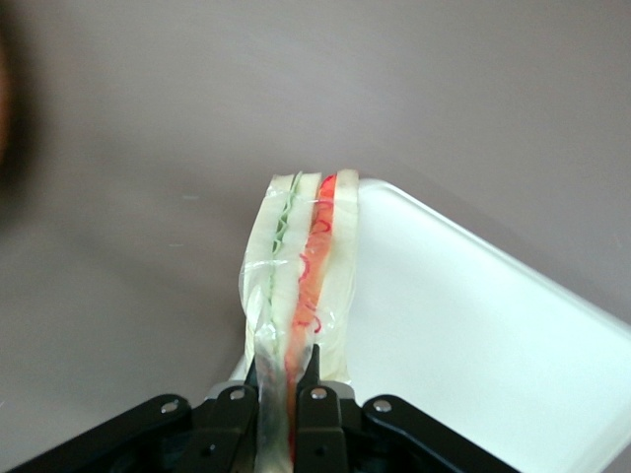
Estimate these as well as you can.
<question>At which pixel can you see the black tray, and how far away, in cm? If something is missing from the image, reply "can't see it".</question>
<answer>can't see it</answer>
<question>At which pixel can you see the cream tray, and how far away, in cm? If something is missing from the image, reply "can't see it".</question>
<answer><472, 326>, 34.7 cm</answer>
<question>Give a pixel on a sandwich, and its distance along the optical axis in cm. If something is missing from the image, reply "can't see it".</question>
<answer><301, 286>, 15.0 cm</answer>
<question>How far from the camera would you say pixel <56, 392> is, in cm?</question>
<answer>The depth of pixel <56, 392> is 35.3 cm.</answer>
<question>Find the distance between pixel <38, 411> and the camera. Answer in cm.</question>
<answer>Measured from the camera, pixel <38, 411> is 35.7 cm away.</answer>
